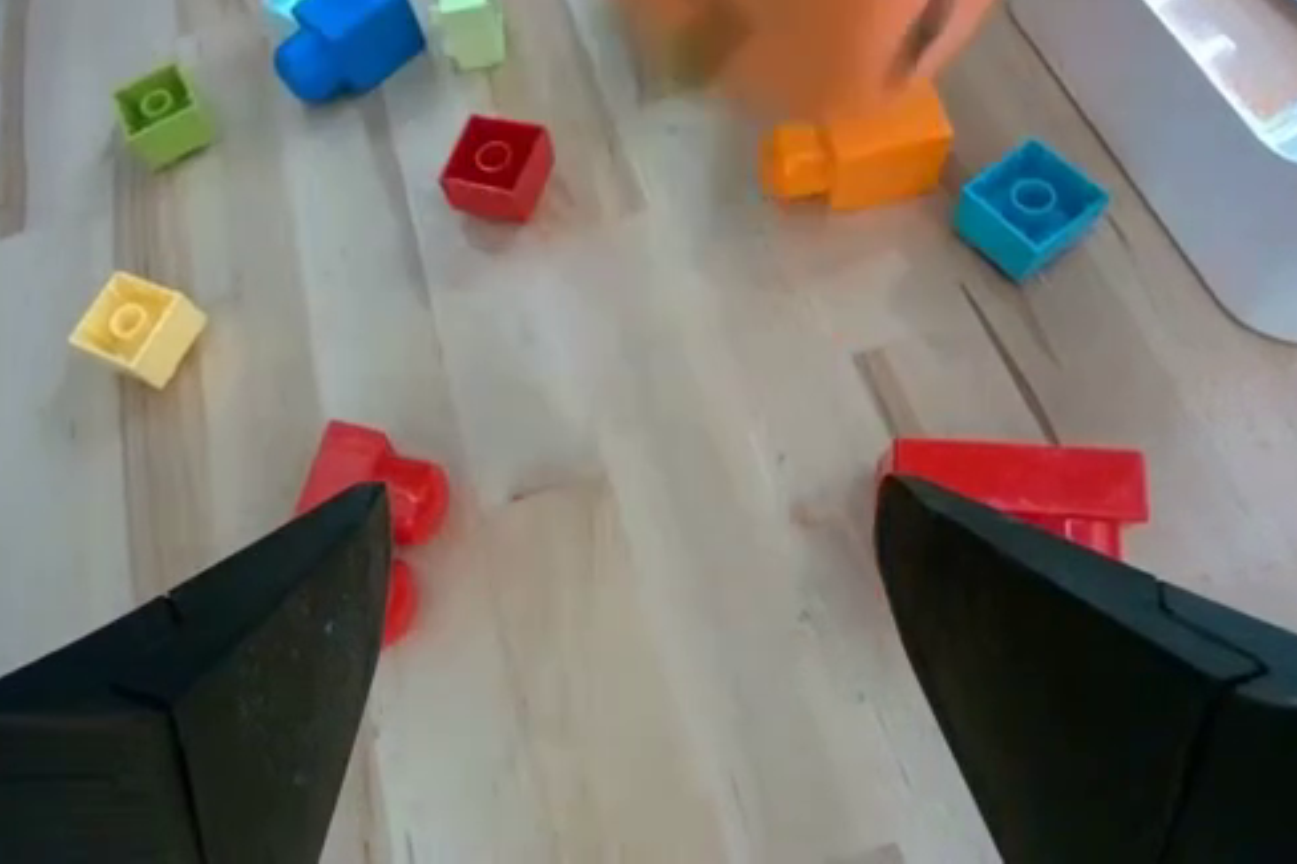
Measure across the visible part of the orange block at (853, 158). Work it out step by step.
Physical size ≈ 6.2 cm
Opposite edges: (764, 190), (949, 124)
Apparent size = √((949 − 764)² + (190 − 124)²) = 196 px
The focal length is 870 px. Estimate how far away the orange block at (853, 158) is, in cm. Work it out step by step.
Depth = focal length × physical size / apparent size = 870 × 6.2 / 196 = 27.5 cm
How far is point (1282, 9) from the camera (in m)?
0.282
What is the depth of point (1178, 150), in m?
0.263
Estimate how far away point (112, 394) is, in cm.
32.5
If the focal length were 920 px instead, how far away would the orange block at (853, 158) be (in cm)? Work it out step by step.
Depth = focal length × physical size / apparent size = 920 × 6.2 / 196 = 29.1 cm
